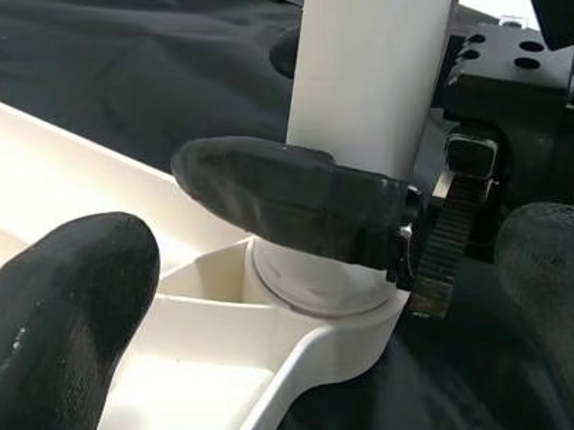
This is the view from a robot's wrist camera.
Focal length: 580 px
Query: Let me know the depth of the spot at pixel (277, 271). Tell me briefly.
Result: Roughly 17.2 centimeters from the viewpoint.
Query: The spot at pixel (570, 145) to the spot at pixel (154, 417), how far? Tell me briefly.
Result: Straight line: 12.6 centimeters.
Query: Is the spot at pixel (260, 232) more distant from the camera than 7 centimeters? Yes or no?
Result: yes
